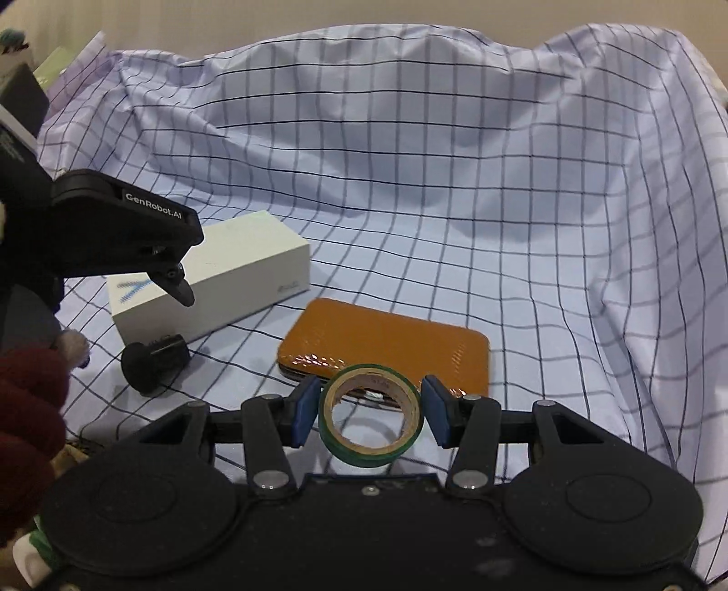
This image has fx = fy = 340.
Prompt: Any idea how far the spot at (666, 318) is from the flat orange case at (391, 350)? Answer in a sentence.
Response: The distance separating the spot at (666, 318) and the flat orange case at (391, 350) is roughly 24.3 cm.

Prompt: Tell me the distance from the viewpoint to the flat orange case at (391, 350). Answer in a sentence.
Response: The range from the camera to the flat orange case at (391, 350) is 23.8 cm.

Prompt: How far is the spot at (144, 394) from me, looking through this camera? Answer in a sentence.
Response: Relative to the camera, the spot at (144, 394) sits at a depth of 20.3 cm.

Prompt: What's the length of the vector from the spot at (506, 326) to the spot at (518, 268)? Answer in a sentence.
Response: The spot at (518, 268) lies at a distance from the spot at (506, 326) of about 10.7 cm.

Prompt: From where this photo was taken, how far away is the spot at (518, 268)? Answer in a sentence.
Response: The camera's distance to the spot at (518, 268) comes out to 36.8 cm.

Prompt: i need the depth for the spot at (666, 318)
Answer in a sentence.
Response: In camera coordinates, the spot at (666, 318) has a depth of 21.6 cm.

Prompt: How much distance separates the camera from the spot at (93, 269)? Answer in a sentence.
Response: The spot at (93, 269) has a depth from the camera of 10.8 cm.

